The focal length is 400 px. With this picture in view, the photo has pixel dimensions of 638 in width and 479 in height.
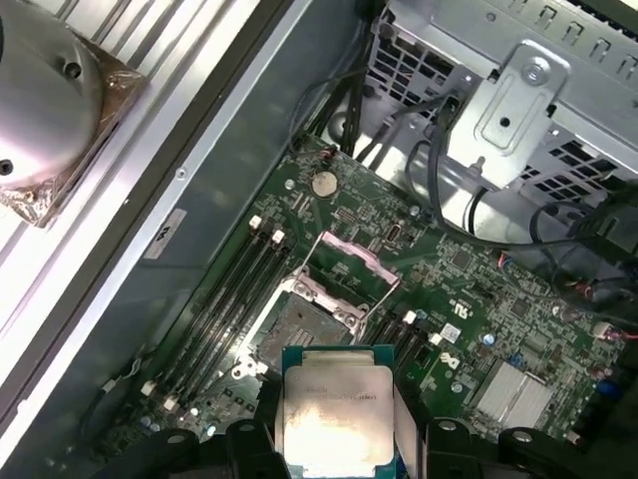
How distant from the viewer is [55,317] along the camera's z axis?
0.529 ft

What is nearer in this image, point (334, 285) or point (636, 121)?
point (636, 121)

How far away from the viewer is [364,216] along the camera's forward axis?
1.027 feet

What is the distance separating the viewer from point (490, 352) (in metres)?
0.305

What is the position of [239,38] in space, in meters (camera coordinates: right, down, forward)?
(-0.033, -0.087, 0.167)

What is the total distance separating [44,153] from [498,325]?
38.0 cm

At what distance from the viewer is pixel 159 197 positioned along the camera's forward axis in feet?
0.541

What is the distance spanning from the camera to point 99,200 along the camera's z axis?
0.340 m

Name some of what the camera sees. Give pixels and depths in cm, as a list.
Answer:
- cpu cover [372,261]: 31.0 cm

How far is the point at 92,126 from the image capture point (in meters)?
0.325

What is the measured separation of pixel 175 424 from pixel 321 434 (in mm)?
198

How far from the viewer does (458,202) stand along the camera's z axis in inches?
12.85

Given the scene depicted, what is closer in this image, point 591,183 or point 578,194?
point 591,183

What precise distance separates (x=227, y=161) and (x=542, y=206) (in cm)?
26.4

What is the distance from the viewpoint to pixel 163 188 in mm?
165

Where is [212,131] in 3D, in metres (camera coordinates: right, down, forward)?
(-0.044, -0.048, 0.167)

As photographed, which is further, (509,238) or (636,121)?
(509,238)

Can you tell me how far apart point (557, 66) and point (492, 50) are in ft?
0.130
